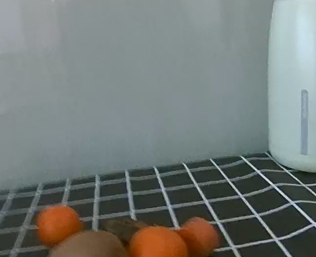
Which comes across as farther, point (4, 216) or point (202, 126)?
point (202, 126)

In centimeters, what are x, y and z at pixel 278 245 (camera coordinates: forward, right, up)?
(27.8, 10.0, -9.3)

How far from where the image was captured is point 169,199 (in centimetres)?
38.7

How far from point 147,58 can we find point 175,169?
15.4 centimetres

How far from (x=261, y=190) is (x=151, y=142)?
0.183 metres

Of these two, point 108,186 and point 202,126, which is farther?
point 202,126

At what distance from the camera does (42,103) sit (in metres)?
0.488

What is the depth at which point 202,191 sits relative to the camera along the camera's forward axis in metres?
0.398

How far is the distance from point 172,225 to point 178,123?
20.5 cm

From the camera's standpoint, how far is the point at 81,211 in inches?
15.07

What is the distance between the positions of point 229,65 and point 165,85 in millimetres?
93

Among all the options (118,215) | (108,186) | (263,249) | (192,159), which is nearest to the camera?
(263,249)

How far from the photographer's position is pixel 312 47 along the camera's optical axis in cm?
38.6

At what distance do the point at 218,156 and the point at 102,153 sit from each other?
16.5 centimetres

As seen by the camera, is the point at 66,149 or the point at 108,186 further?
the point at 66,149

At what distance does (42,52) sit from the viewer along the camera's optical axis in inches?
18.74

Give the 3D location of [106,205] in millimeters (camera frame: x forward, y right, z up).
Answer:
(388, -56, -82)

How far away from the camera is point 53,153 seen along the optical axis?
0.500 metres

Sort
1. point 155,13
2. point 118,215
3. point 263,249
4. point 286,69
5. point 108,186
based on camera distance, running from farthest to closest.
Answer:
point 155,13 > point 108,186 > point 286,69 > point 118,215 > point 263,249

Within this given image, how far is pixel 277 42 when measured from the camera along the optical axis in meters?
0.417

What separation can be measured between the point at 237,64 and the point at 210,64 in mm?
38

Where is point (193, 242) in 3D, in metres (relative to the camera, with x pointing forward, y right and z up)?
(0.259, 0.026, -0.083)

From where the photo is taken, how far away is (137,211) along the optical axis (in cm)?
36.9
